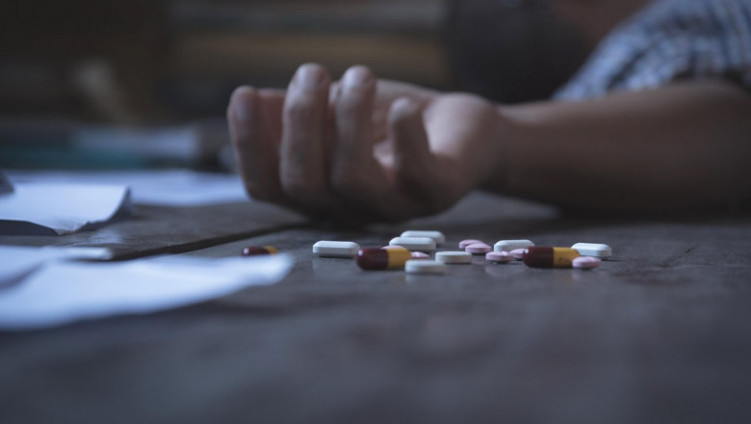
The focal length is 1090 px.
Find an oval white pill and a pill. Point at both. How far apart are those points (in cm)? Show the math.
Oval white pill: pixel (335, 249), depth ≈ 37.8 cm
Pill: pixel (549, 257), depth ≈ 36.5 cm
Difference in the image plane ≈ 7.2 cm
Depth difference = 37.8 - 36.5 = 1.3 cm
Total distance = √(difference in the image plane² + depth difference²) = √(7.2² + 1.3²) = 7.3 cm
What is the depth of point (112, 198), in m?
0.46
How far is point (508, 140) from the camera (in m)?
0.53
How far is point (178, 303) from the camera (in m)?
0.30
